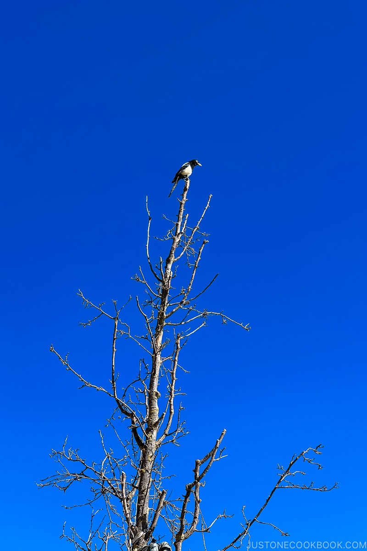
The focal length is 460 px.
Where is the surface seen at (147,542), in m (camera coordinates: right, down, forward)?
(-0.29, 2.13, 3.66)

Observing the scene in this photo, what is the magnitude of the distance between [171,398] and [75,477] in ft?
3.84

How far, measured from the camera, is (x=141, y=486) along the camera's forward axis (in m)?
4.07

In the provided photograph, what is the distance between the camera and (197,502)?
3418mm

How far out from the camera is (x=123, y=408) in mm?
4398

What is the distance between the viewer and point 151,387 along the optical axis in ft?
14.9

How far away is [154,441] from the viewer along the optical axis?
432 cm

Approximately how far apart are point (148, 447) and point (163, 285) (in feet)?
5.48

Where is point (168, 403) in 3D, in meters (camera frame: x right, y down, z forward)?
(-0.14, 1.22, 4.36)

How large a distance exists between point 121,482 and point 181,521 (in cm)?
71

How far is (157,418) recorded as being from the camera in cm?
446

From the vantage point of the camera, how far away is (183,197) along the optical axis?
554cm

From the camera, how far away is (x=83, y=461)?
4258 mm

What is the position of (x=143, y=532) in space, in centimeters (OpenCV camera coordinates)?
(-33, 213, 380)

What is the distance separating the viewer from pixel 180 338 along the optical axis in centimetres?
459
